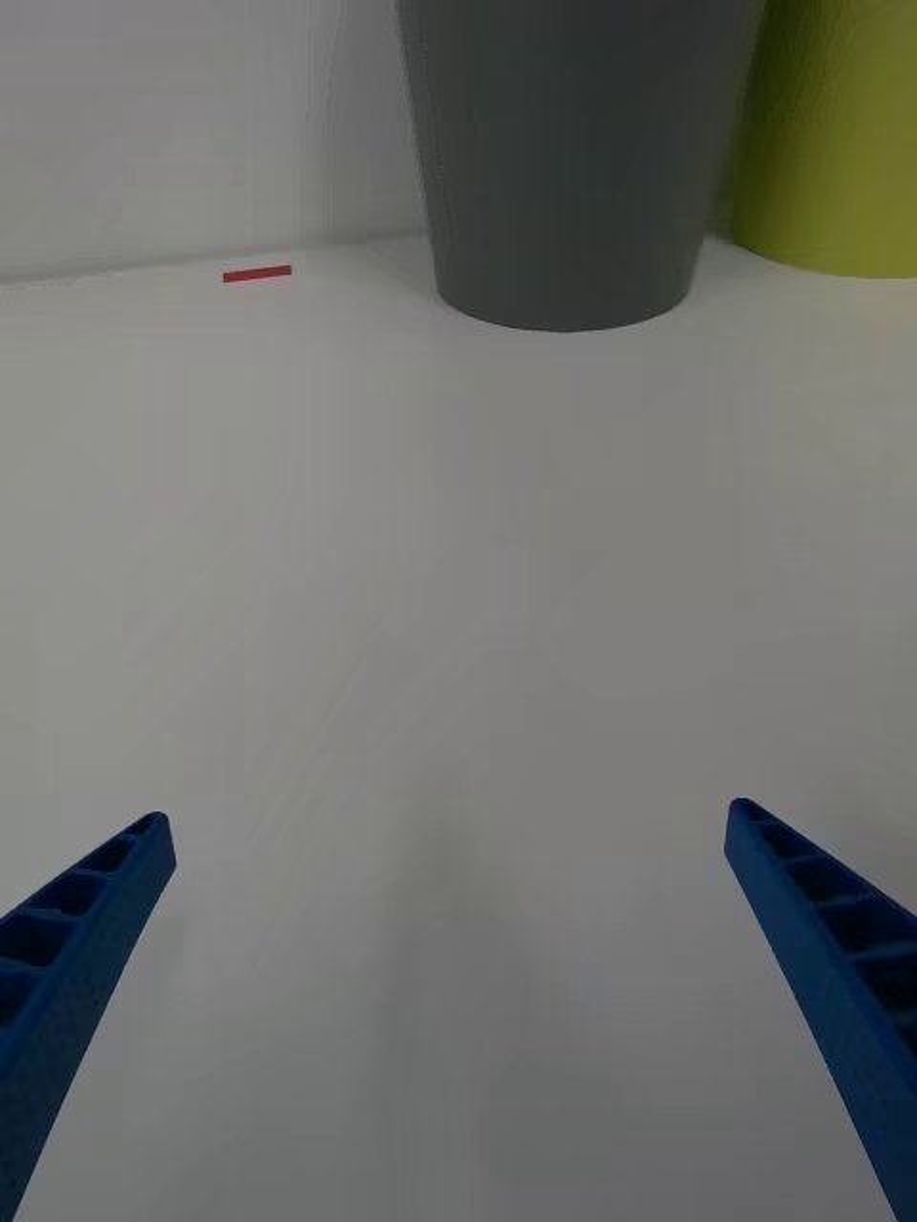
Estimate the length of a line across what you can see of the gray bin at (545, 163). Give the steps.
Actual size ≈ 15.6 cm
Opposite edges: (421, 165), (721, 165)
Size in pixels = 721 - 421 = 300 px
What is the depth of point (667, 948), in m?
0.170
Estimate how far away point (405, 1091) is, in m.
0.152
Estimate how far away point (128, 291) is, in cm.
49.2
